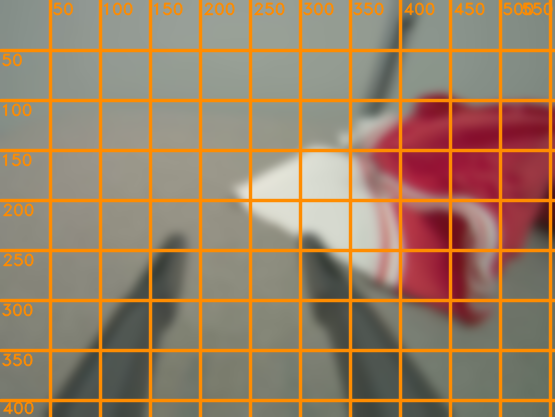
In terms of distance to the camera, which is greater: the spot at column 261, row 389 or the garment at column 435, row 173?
The garment at column 435, row 173
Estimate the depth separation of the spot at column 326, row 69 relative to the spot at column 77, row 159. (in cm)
39.9 centimetres
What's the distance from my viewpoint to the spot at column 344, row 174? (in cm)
27.7 centimetres
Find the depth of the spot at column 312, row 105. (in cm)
71.4 centimetres
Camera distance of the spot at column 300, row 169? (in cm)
27.8 centimetres
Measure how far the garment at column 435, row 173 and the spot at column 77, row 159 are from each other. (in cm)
33.0 centimetres
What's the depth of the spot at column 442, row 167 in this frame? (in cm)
23.9 centimetres
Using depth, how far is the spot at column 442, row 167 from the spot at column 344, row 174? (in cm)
7.9 centimetres
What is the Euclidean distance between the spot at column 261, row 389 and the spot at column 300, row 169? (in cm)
19.3 centimetres
